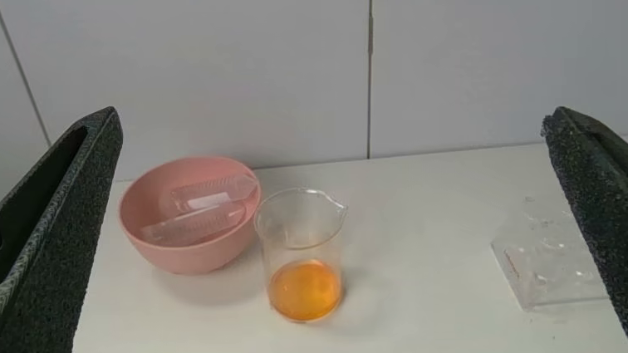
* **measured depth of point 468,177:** 682 millimetres.
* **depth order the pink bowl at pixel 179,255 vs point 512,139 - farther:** Point 512,139.
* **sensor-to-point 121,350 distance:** 520 millimetres.
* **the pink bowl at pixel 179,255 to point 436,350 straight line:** 255 millimetres.
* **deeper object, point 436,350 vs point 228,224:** Point 228,224.
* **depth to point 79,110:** 630 millimetres.
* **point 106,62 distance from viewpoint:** 596 millimetres.
